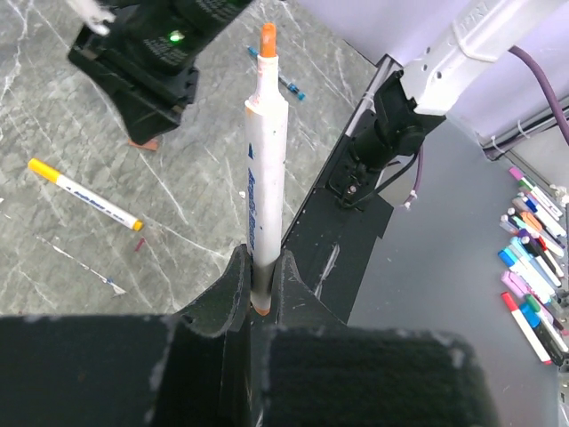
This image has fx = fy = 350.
depth from camera for the point at x=366, y=169
A: 305 mm
B: 1620 mm
C: 532 mm
D: 928 mm
C
closer to camera: the point at x=157, y=36 or the point at x=328, y=106?
A: the point at x=328, y=106
B: the point at x=157, y=36
B
The point at x=125, y=228 closer than 200 mm to the lens?
A: Yes
B: No
B
Check: the point at x=271, y=128 nearer than 220 mm to camera?
A: No
B: Yes
B
